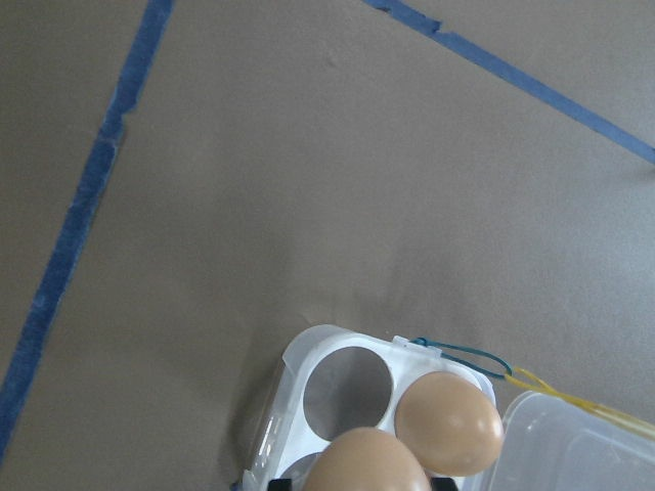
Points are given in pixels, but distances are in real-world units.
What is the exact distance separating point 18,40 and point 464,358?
25.3 centimetres

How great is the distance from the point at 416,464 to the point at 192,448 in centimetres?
10.3

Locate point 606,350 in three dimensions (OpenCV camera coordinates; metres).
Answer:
(0.175, 0.064, 0.298)

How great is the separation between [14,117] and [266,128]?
10.0 centimetres

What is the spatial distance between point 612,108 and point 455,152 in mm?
122

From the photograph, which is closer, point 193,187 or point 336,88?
point 193,187

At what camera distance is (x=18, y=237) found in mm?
185

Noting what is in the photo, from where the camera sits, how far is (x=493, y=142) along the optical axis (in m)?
0.27

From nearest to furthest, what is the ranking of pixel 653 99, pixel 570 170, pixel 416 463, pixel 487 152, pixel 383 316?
pixel 416 463
pixel 383 316
pixel 487 152
pixel 570 170
pixel 653 99

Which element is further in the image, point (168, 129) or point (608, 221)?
point (608, 221)

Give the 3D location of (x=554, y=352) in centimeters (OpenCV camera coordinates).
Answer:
(13.4, 6.2, 28.3)

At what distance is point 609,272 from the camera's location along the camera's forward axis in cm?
29.9

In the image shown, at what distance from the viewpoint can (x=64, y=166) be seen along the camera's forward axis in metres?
0.19

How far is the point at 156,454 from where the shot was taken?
0.671 feet

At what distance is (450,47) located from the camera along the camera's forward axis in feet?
0.83

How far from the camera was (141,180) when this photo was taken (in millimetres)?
201

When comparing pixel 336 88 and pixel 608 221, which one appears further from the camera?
pixel 608 221

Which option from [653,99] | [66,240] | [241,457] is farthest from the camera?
[653,99]

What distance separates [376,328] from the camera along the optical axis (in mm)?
241

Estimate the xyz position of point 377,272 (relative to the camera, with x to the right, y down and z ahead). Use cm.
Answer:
(2.5, 1.2, 24.1)

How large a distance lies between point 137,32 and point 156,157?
5.2 centimetres

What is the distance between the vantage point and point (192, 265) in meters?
0.21

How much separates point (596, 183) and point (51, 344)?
305mm
